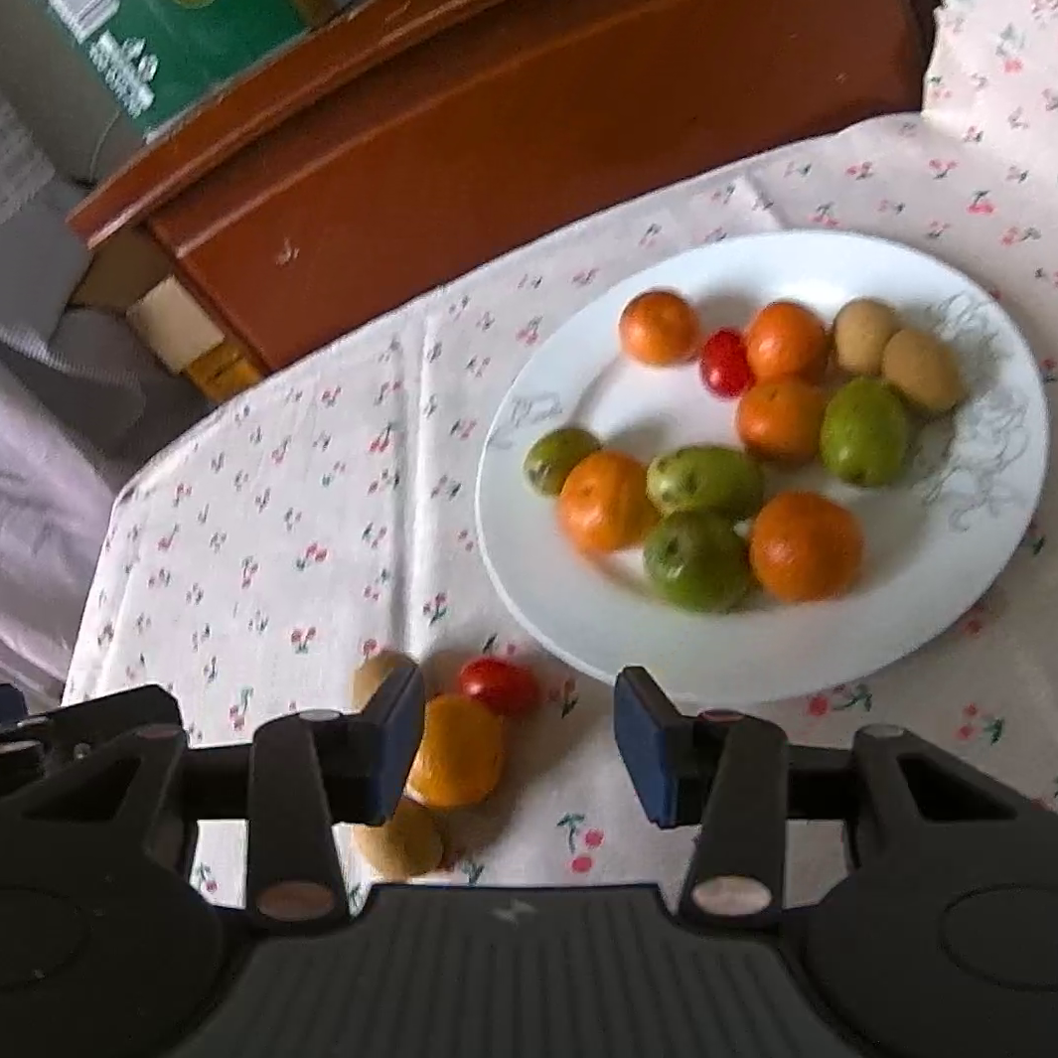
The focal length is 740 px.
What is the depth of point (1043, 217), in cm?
24.0
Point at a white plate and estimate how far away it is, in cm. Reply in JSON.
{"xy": [1009, 477], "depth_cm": 18.2}
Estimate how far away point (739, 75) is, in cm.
31.2
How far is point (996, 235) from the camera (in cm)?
25.0
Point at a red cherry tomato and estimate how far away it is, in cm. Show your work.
Pixel: (498, 684)
Edge pixels: (463, 664), (540, 703)
Span in the image = √((540 − 463)² + (703 − 664)²) = 86 px
Actual span ≈ 2.7 cm
Distance from the camera = focal length × actual span ÷ span in the image = 740 × 2.7 ÷ 86 = 23.2 cm
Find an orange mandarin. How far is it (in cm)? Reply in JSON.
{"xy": [458, 751], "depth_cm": 20.4}
